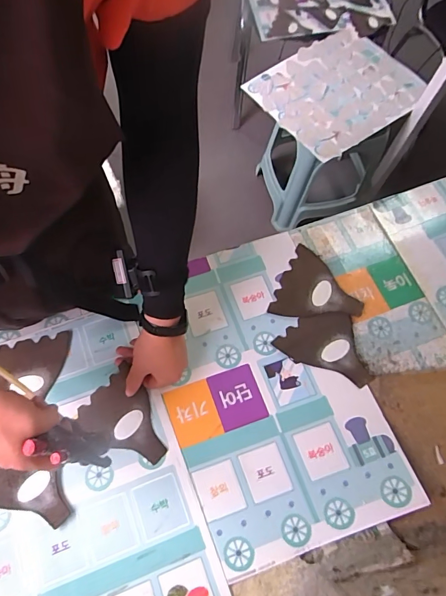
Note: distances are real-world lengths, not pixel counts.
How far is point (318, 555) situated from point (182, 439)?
0.762ft

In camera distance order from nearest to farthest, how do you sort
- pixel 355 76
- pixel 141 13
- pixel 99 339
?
pixel 141 13
pixel 99 339
pixel 355 76

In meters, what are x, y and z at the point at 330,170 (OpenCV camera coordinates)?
(0.443, -0.529, 1.726)

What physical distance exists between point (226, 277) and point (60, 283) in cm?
28.9

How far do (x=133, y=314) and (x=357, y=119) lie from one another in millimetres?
1015

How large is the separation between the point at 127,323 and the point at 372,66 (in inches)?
49.57

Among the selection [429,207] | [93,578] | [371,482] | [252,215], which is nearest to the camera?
[93,578]

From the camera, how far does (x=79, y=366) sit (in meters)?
0.586

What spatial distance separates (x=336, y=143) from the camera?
47.65 inches

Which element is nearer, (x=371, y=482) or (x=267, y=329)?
(x=371, y=482)

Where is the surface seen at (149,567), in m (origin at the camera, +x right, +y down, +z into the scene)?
(-0.095, 0.347, 0.484)

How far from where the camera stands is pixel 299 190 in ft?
4.669

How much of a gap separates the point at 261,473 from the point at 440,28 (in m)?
1.575

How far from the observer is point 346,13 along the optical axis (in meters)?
1.465

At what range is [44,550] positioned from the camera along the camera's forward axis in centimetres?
48.4

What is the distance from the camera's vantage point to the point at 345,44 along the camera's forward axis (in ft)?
4.516

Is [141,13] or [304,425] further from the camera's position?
[304,425]

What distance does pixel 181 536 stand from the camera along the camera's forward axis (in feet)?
1.650

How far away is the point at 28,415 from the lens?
364 millimetres

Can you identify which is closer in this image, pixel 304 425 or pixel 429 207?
pixel 304 425

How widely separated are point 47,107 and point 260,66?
5.053ft

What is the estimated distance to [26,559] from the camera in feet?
1.572

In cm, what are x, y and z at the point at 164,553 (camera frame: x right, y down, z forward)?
(-7.7, 33.2, 49.2)
